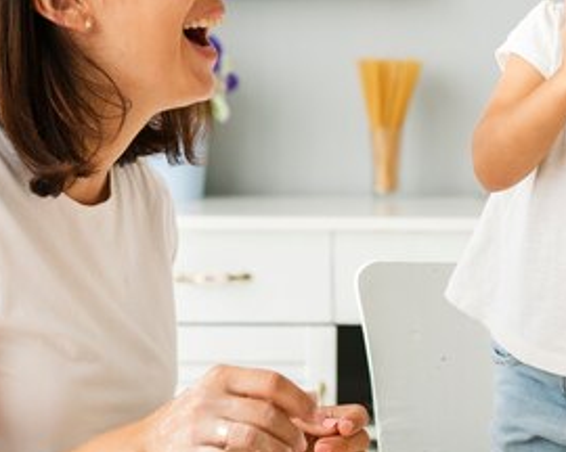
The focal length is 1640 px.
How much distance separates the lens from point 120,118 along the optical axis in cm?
145

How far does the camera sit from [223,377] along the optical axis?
1.11 m

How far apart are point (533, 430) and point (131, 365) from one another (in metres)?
0.63

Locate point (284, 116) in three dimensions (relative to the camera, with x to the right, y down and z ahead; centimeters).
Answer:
(0, -25, 366)

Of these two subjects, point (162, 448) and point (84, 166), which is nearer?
point (162, 448)

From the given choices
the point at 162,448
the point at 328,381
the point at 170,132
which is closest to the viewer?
the point at 162,448

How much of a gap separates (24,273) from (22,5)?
233 mm

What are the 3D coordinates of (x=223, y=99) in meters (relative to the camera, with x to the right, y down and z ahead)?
(-0.13, -0.28, 3.57)

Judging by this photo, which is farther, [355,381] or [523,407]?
[355,381]

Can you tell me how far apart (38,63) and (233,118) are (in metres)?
2.24

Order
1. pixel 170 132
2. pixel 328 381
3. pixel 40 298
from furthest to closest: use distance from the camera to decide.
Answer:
1. pixel 328 381
2. pixel 170 132
3. pixel 40 298

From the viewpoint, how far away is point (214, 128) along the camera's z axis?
3.61 metres

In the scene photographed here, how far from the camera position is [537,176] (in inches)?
75.5

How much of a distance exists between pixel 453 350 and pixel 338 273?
3.36 feet

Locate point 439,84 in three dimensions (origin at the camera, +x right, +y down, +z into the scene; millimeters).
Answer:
(344, -312, 3609)

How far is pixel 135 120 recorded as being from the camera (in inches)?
57.9

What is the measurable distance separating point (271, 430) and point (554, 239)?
0.88 metres

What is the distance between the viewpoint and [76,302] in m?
1.37

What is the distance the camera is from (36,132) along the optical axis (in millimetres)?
1349

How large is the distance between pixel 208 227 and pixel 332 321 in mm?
291

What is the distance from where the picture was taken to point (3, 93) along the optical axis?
1363mm

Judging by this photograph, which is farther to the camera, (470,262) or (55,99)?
(470,262)

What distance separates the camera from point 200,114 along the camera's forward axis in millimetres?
1786
